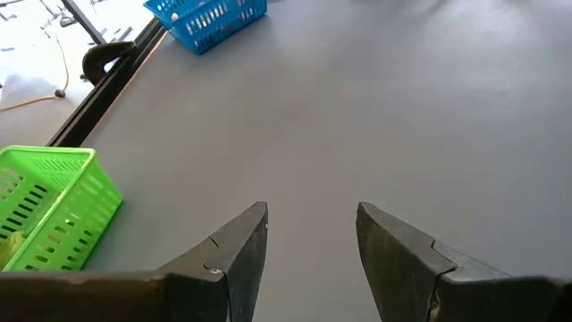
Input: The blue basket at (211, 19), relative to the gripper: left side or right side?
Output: I'm going with left.
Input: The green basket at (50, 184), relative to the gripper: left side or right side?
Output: I'm going with left.
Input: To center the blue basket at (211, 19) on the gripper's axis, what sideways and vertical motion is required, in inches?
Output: The sideways and vertical offset from the gripper's axis to the blue basket at (211, 19) is 4.4 inches to the left and 4.1 inches up.
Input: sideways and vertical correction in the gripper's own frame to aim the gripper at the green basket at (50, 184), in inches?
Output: It's 9.8 inches to the left and 2.4 inches down in the gripper's frame.
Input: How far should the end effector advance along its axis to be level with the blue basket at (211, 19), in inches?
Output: 12.6 inches in the pointing direction.
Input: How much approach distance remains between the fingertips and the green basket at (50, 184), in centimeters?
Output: Something like 16.5 centimeters.
